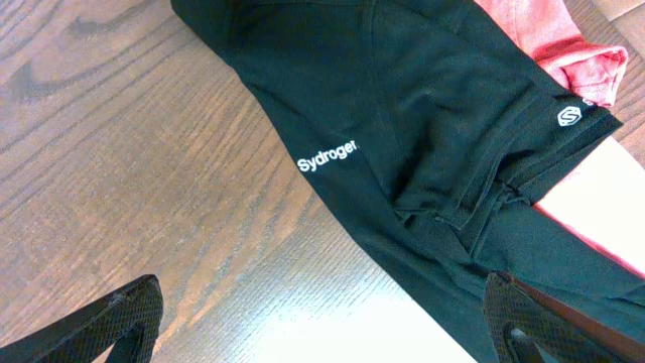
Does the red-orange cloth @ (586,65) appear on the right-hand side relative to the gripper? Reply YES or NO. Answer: YES.
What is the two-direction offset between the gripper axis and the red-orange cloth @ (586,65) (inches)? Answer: Move 9.3 inches right and 1.8 inches up.
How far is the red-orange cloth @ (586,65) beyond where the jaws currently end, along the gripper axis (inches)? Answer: Around 9.2 inches to go.
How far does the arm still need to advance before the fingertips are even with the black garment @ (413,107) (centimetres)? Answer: About 22.7 centimetres.
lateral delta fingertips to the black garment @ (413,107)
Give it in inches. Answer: Should be 3.3 inches right.
